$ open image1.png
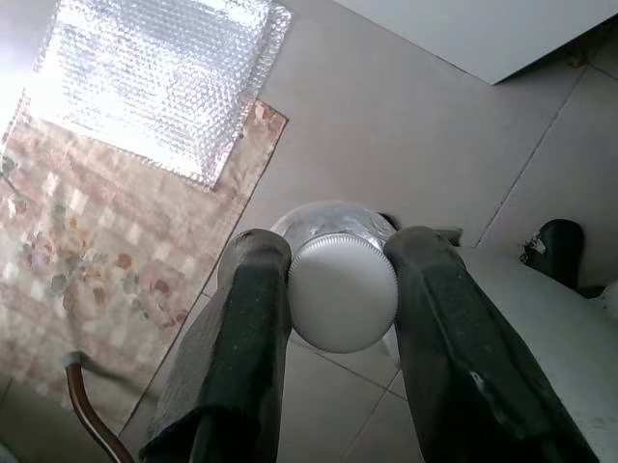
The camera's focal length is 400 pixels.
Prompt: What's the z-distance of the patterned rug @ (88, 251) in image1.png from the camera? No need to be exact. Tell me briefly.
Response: It's roughly 657 mm from the lens.

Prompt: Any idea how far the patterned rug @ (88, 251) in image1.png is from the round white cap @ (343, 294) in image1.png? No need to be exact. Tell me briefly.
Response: Just about 686 mm.

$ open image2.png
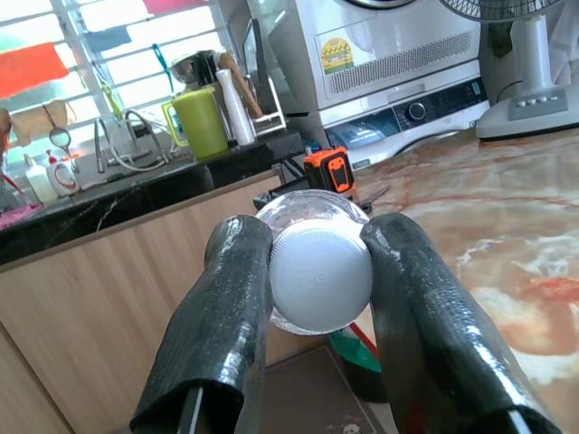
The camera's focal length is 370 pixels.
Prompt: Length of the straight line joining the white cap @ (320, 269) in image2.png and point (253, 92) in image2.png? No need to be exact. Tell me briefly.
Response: Close to 1070 mm.

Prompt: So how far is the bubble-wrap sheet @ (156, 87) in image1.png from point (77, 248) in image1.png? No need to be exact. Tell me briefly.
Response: That's roughly 302 mm.

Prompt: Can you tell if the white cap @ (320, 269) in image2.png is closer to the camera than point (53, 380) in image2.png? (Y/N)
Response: Y

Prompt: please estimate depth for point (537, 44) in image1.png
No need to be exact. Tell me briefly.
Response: Roughly 414 mm from the viewpoint.

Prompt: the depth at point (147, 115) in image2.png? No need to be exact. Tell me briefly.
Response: 1299 mm or so.

